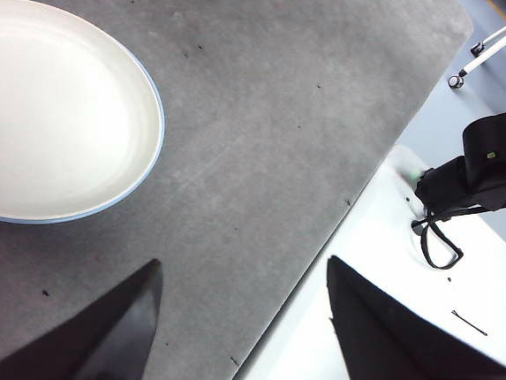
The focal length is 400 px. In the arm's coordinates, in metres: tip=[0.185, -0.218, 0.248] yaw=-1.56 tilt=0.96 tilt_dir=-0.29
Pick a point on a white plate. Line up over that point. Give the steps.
White plate: pixel (44, 105)
Going straight down, the gripper lands at: (130, 356)
Offset right in the image ≈ -0.101 m
Offset up in the image ≈ 0.181 m
Image right, in the arm's axes = (cos(yaw), sin(yaw)) = (cos(-1.56), sin(-1.56)) = (0.011, -1.000)
Image up, in the arm's axes = (-sin(yaw), cos(yaw)) = (1.000, 0.011)
Move = offset right × image right + offset up × image up = -0.101 × (0.011, -1.000) + 0.181 × (1.000, 0.011) = (0.180, 0.103) m
Goal = tip + move = (0.185, -0.218) + (0.180, 0.103) = (0.365, -0.115) m
Length of the move = √(0.180² + 0.103²) = 0.207 m
Lined up before moving (within 0.02 m)? 0.207 ≥ 0.02, so no
